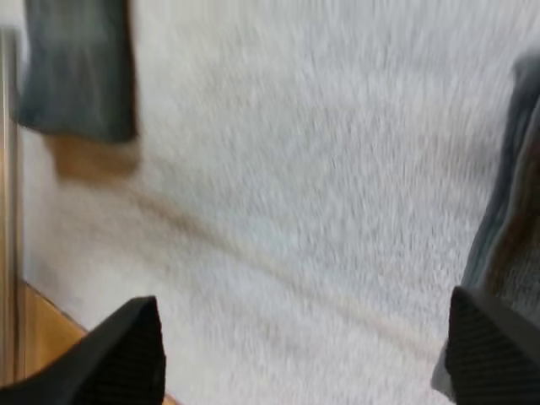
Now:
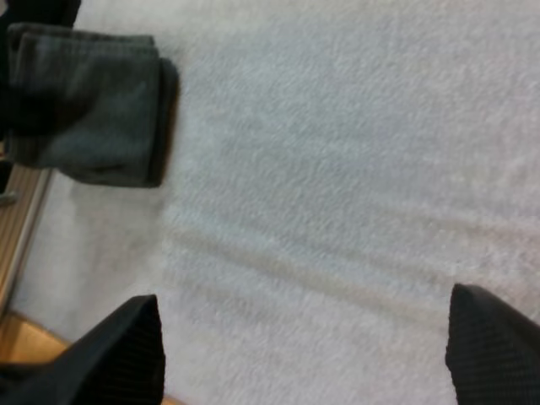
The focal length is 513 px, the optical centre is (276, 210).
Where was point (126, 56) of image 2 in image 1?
out of view
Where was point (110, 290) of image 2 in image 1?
[111, 274]
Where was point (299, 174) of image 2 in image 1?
[324, 134]
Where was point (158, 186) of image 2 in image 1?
[133, 137]
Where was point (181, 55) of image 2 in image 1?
out of view
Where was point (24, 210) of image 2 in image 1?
[2, 160]
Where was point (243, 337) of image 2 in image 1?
[273, 370]
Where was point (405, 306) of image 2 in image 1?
hidden
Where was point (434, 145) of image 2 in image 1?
out of view
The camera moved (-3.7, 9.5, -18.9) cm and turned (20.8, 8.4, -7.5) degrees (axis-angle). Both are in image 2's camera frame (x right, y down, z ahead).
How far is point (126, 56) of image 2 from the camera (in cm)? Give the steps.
In image 1: out of view, so can't triangulate
Depth ~ 54.6 cm
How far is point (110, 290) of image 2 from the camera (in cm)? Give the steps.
In image 1: (111, 274)
Lens distortion: small
Without the rotation = (111, 274) rotated by (-20.8, -8.4, 7.5) degrees = (-25, 460)
Parallax in y = 460 - 290 = 170 px
Pixels from centre = 460 - 210 = 250 px
Depth = (focal length * move down - pixels from centre * move ahead) / parallax = (513 * 9.5 - 250 * (-18.9)) / 170 = (4873.5 - (-4725)) / 170 = 9598.5 / 170 = 56.5 cm
